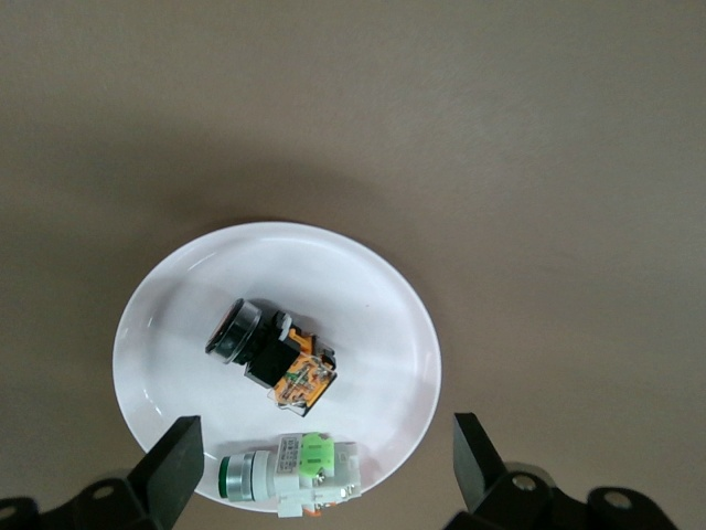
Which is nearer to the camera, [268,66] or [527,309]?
[268,66]

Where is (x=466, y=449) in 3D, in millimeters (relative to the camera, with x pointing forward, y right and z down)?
(128, 33, 55)

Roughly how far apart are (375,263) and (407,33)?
0.119 metres

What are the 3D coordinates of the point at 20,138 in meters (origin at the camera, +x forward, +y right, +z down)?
(0.218, -0.173, -0.066)

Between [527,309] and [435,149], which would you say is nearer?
[435,149]

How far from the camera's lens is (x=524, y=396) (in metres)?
0.275

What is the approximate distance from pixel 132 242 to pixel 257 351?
0.093 m

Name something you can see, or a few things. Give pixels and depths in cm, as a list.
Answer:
- green cap (290, 473): 24.1 cm
- orange switch (270, 354): 22.3 cm

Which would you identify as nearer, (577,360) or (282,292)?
(282,292)

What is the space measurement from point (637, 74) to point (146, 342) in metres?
0.308

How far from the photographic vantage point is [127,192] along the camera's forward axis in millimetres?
228

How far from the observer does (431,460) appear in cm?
28.5

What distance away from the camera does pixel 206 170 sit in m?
0.228

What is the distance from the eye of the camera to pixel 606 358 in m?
0.271

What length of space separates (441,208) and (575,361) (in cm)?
13.4

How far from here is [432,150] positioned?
232 millimetres

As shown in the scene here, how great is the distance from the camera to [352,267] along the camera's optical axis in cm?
24.2

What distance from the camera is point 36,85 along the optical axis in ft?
0.696
